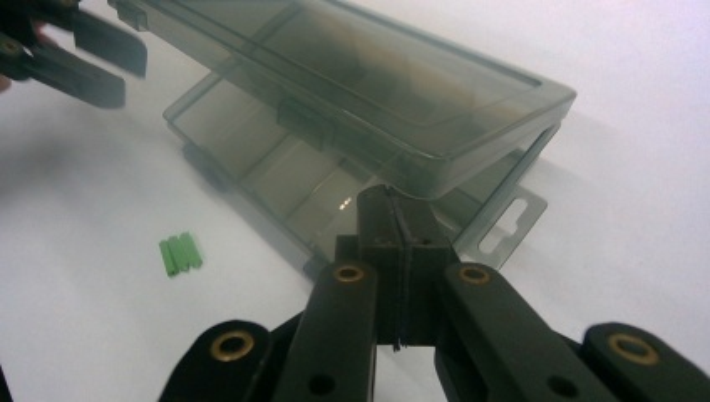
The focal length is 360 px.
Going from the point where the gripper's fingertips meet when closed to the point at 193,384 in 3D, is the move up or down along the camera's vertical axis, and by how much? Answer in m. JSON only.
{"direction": "down", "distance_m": 0.017}

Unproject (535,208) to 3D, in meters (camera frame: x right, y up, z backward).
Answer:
(0.099, -0.004, -0.197)

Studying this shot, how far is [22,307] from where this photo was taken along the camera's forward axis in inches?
9.24

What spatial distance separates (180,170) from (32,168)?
14.1cm

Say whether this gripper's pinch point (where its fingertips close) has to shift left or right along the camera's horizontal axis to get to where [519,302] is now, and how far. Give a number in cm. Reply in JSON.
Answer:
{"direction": "right", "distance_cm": 2.1}

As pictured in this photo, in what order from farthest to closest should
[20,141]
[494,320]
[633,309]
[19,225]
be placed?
[20,141]
[19,225]
[633,309]
[494,320]

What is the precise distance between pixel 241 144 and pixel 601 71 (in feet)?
0.767

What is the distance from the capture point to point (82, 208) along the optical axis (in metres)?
0.264

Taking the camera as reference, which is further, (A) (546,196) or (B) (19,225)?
(B) (19,225)

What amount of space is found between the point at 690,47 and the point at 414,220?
25.6 centimetres

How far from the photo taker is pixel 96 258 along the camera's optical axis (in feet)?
0.789

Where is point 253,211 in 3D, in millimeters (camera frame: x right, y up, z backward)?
(-64, -6, -233)

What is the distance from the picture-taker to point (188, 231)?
0.235m

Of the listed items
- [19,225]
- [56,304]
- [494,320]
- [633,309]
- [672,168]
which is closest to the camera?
[494,320]

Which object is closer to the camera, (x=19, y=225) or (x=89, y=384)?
(x=89, y=384)

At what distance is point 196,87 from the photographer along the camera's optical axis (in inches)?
9.46

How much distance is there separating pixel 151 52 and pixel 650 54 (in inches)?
15.57

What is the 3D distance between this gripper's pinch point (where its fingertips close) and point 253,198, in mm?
103

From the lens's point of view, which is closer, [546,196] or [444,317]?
[444,317]

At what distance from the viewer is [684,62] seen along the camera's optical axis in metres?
0.221

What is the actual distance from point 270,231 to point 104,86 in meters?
0.119

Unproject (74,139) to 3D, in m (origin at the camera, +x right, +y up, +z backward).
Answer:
(-0.233, 0.052, -0.301)

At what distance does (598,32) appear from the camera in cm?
24.4

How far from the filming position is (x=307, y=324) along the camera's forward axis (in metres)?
0.061

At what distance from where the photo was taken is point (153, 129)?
11.36 inches

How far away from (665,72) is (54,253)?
1.361ft

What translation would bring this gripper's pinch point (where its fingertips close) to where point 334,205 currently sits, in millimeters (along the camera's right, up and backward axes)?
(-21, 6, -108)
